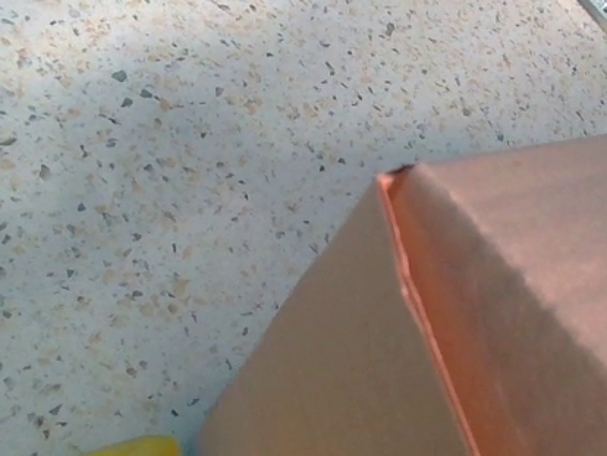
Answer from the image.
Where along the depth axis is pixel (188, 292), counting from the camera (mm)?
153mm

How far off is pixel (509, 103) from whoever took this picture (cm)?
23.9cm

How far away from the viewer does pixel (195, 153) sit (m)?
0.171m

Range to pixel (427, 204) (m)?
0.060m

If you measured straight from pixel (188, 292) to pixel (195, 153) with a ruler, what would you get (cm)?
4.3cm

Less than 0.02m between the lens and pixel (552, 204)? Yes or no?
no

